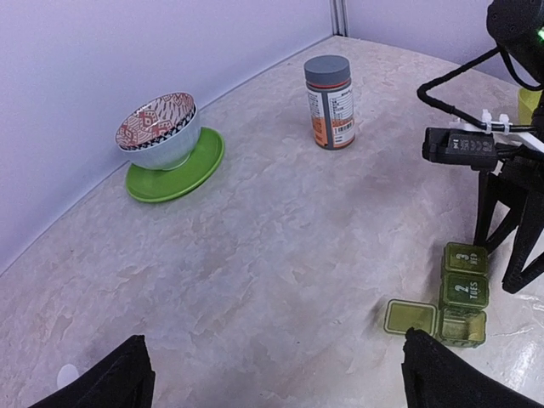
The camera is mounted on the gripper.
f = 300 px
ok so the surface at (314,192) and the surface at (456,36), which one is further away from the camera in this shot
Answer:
The surface at (456,36)
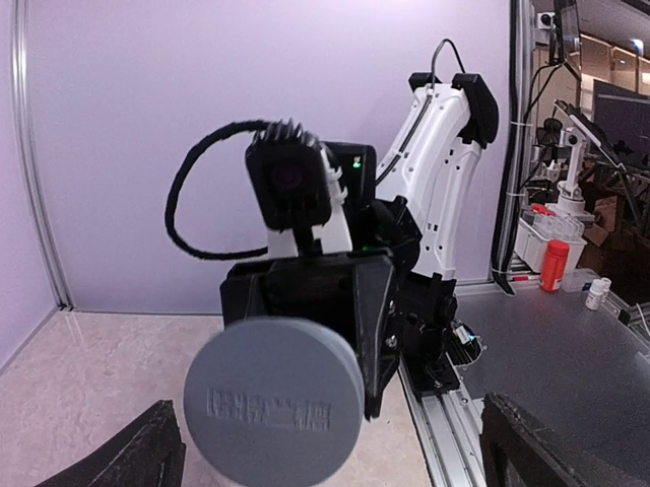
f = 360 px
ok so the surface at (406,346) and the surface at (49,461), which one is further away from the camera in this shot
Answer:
The surface at (406,346)
